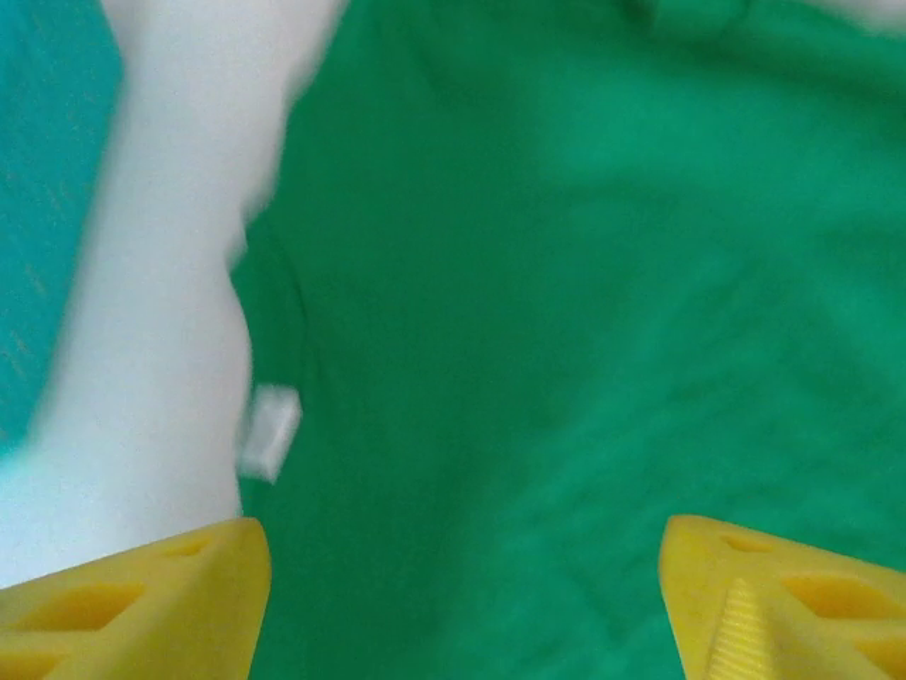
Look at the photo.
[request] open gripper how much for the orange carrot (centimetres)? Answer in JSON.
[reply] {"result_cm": null}
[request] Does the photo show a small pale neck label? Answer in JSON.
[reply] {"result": true}
